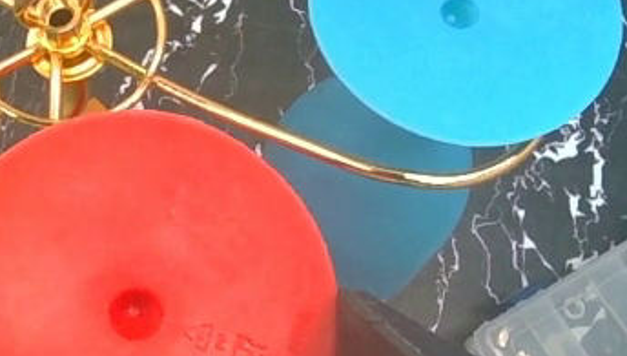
In this photo, does the point at column 370, row 249 lie less than 0.15 m from the point the shot was taken from?
1: Yes
2: No
2
Where along the depth axis is the point at column 514, row 340, counting from the camera?
1: 0.505 m
2: 0.785 m
1
how far between the point at column 545, row 13 and the point at column 283, row 81
1: 0.098 m
2: 0.372 m
3: 0.190 m
4: 0.050 m
2
Distance from the point at column 203, row 331 to the point at column 500, row 119?
1: 0.265 m
2: 0.453 m
3: 0.091 m
4: 0.155 m
3
what's the gap in depth from the point at column 203, row 331 to the point at column 135, row 17
1: 0.261 m
2: 0.429 m
2
